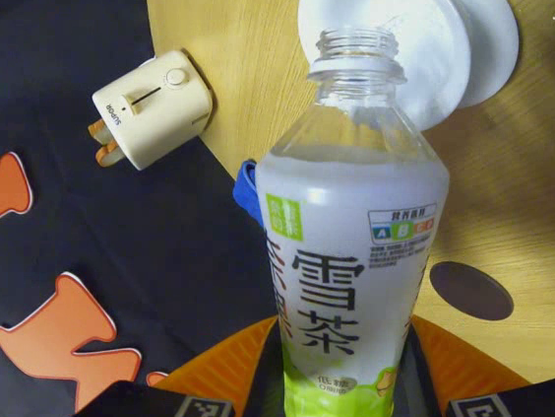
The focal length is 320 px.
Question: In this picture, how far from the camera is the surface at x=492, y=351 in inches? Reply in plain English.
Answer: The range from the camera to the surface at x=492, y=351 is 11.2 inches.

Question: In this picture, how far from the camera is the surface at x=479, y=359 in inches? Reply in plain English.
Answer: The range from the camera to the surface at x=479, y=359 is 3.4 inches.

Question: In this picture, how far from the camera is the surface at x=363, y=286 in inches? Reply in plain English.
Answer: The range from the camera to the surface at x=363, y=286 is 3.3 inches.

